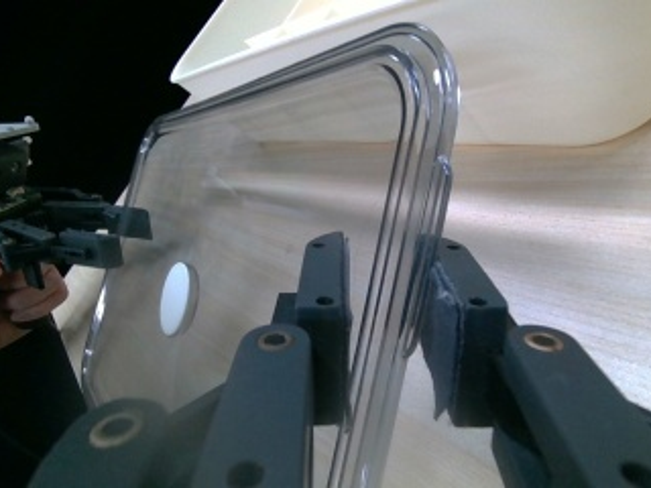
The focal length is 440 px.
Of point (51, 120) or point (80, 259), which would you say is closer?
point (80, 259)

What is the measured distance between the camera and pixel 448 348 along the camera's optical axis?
79mm

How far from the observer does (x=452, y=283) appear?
0.082 m

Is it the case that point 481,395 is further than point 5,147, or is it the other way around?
point 5,147

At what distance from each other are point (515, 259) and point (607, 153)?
4.6 cm

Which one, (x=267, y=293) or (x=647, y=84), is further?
(x=267, y=293)

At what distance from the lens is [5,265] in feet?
1.000

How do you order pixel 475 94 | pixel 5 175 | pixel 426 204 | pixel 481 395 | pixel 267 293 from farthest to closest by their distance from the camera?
pixel 5 175 > pixel 267 293 > pixel 475 94 > pixel 426 204 > pixel 481 395

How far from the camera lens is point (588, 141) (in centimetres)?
14.4

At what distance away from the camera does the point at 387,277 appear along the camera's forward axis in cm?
9.7

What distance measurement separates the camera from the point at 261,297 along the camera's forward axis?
238 millimetres

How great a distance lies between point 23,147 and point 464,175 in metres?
0.342

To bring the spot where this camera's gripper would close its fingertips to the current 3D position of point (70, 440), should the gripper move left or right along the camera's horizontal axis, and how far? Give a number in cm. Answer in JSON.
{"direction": "left", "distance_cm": 4.6}

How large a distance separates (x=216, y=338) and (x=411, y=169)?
0.183 m

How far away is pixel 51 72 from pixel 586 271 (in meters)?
1.295

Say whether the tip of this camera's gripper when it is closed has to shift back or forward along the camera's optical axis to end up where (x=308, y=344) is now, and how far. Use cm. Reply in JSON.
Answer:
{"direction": "back", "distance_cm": 4.1}

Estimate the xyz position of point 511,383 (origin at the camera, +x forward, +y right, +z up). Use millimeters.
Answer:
(68, 29, -22)

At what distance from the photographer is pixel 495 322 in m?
0.073

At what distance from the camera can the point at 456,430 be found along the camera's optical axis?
13.1 cm

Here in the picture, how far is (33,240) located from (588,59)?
12.90 inches

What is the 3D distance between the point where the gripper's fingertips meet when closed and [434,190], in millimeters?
24

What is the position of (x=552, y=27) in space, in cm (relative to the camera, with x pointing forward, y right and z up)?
(11.2, 5.9, 5.6)

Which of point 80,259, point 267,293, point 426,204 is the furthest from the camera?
point 80,259

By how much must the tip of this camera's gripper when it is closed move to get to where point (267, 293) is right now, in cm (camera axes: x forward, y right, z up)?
(12.3, -4.4, -2.0)

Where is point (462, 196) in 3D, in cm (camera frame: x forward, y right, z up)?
(17.5, 5.5, 1.9)

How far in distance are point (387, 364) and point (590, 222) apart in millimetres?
88

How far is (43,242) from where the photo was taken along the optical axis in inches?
11.73
